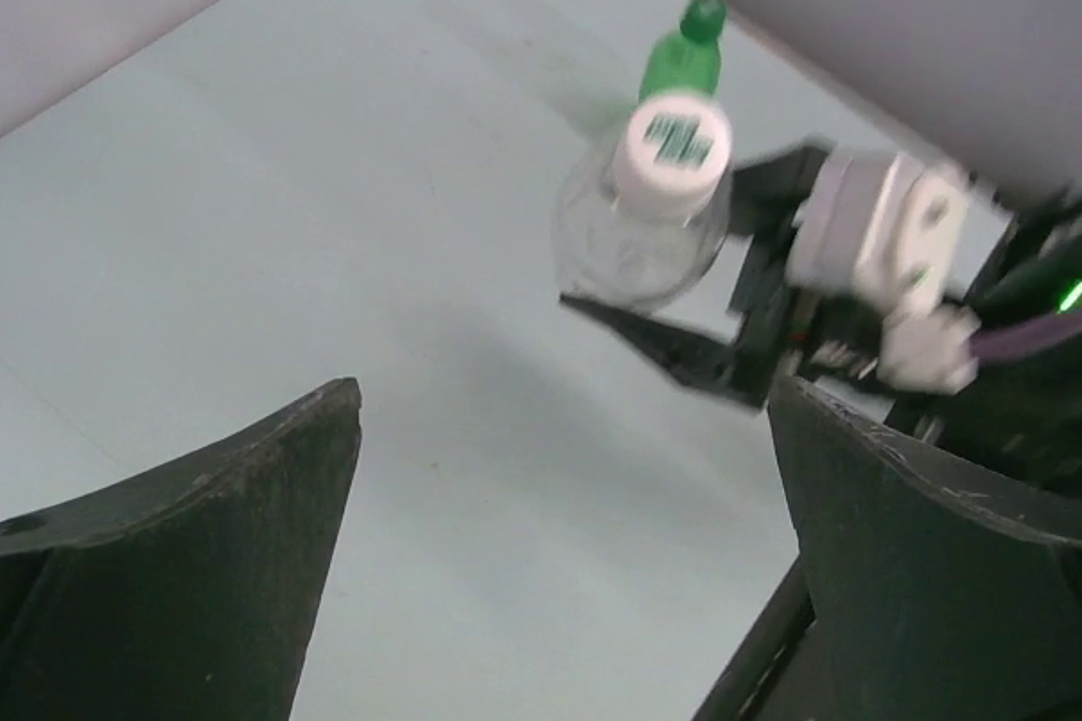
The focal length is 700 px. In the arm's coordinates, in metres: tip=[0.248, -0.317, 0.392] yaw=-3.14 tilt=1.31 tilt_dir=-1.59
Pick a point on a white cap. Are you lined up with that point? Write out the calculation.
White cap: at (671, 155)
Spot straight below the gripper: (513, 562)
Error right in the picture ≈ 0.029 m
Error up in the picture ≈ 0.070 m
Picture right, in the arm's axes = (cos(yaw), sin(yaw)) = (cos(-3.14), sin(-3.14)) = (-1.000, -0.002)
Picture up, in the arm's axes = (-sin(yaw), cos(yaw)) = (0.002, -1.000)
Move = error right × picture right + error up × picture up = 0.029 × (-1.000, -0.002) + 0.070 × (0.002, -1.000) = (-0.029, -0.070) m
Goal = tip + move = (0.248, -0.317) + (-0.029, -0.070) = (0.219, -0.387) m
Distance to move = √((-0.029)² + (-0.070)²) = 0.076 m
Lined up (within 0.02 m)? 0.076 ≥ 0.02, so no
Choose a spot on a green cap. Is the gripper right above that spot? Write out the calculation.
Green cap: at (704, 18)
Spot straight below the gripper: (513, 562)
Error right in the picture ≈ 0.120 m
Error up in the picture ≈ 0.354 m
Picture right, in the arm's axes = (cos(yaw), sin(yaw)) = (cos(-3.14), sin(-3.14)) = (-1.000, -0.002)
Picture up, in the arm's axes = (-sin(yaw), cos(yaw)) = (0.002, -1.000)
Move = error right × picture right + error up × picture up = 0.120 × (-1.000, -0.002) + 0.354 × (0.002, -1.000) = (-0.119, -0.354) m
Goal = tip + move = (0.248, -0.317) + (-0.119, -0.354) = (0.129, -0.671) m
Distance to move = √((-0.119)² + (-0.354)²) = 0.373 m
Lined up (within 0.02 m)? 0.373 ≥ 0.02, so no
